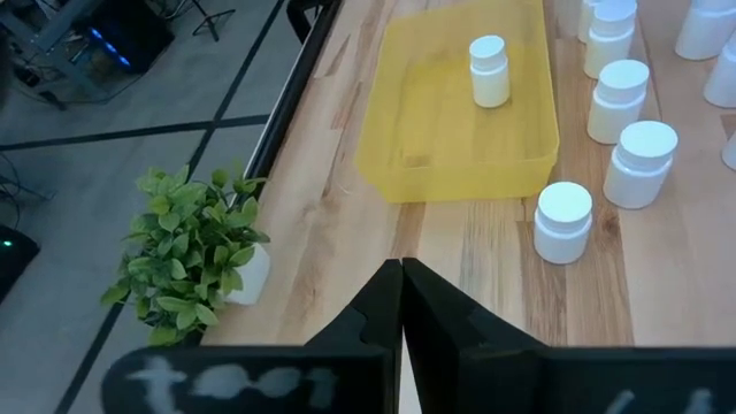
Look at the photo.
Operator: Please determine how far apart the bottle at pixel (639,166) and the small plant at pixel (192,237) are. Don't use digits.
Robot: Three hundred sixty-seven millimetres.
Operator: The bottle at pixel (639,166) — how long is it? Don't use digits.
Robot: Seventy-five millimetres.
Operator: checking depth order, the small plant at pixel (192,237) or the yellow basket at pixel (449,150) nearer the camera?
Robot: The small plant.
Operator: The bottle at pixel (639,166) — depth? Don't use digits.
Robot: Two hundred seventy-eight millimetres.
